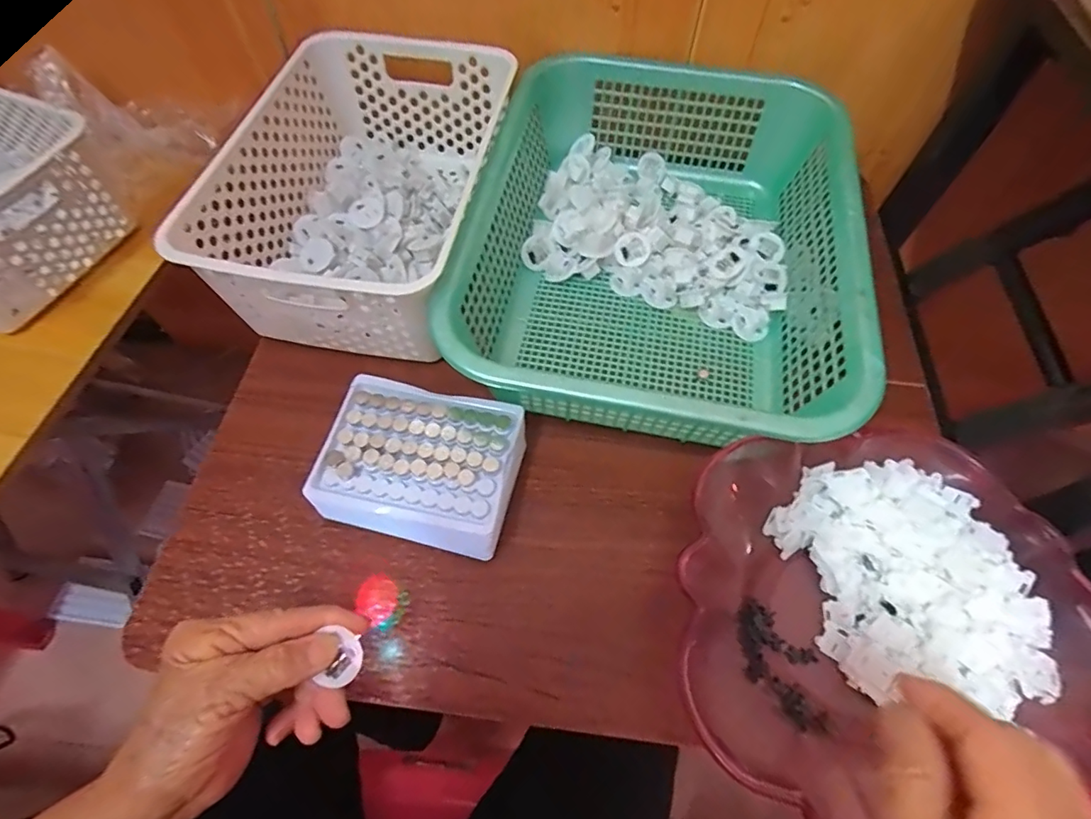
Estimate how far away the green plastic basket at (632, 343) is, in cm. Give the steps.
Edges: (429, 303), (877, 303)
Actual span ≈ 38.4 cm
Span in pixels = 877 − 429 = 448 px
Focal length ≈ 520 px
Distance = focal length × actual span ÷ span in pixels = 520 × 38.4 ÷ 448 = 44.6 cm
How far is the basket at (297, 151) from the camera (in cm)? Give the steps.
Edges: (376, 33), (293, 343)
Actual span ≈ 28.3 cm
Span in pixels = √((376 − 293)² + (343 − 33)²) = 321 px
Distance = focal length × actual span ÷ span in pixels = 520 × 28.3 ÷ 321 = 45.8 cm
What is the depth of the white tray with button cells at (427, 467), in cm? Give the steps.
Edges: (327, 437), (514, 487)
Actual span ≈ 14.2 cm
Span in pixels = √((514 − 327)² + (487 − 437)²) = 194 px
Distance = focal length × actual span ÷ span in pixels = 520 × 14.2 ÷ 194 = 38.1 cm
